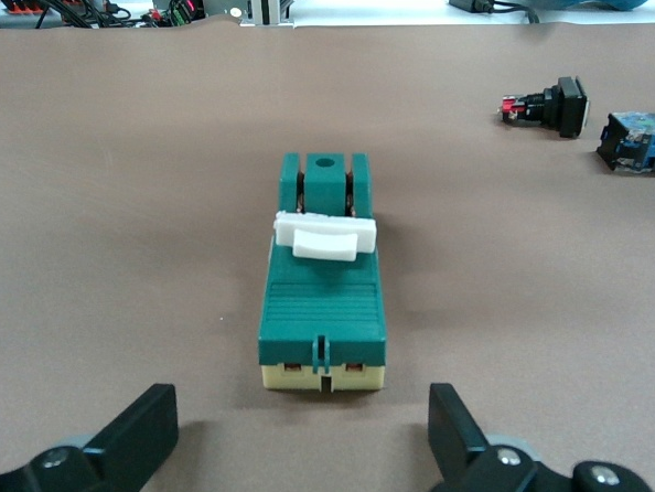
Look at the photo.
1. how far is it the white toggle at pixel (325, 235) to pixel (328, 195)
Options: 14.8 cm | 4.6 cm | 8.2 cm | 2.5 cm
2.5 cm
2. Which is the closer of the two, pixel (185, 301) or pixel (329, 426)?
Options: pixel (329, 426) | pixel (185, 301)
pixel (329, 426)
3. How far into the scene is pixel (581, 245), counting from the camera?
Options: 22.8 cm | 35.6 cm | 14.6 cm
22.8 cm
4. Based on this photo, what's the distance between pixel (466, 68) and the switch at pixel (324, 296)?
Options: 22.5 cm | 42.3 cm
42.3 cm
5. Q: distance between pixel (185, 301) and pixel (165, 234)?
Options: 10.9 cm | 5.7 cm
5.7 cm
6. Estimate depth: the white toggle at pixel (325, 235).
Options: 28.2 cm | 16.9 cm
16.9 cm
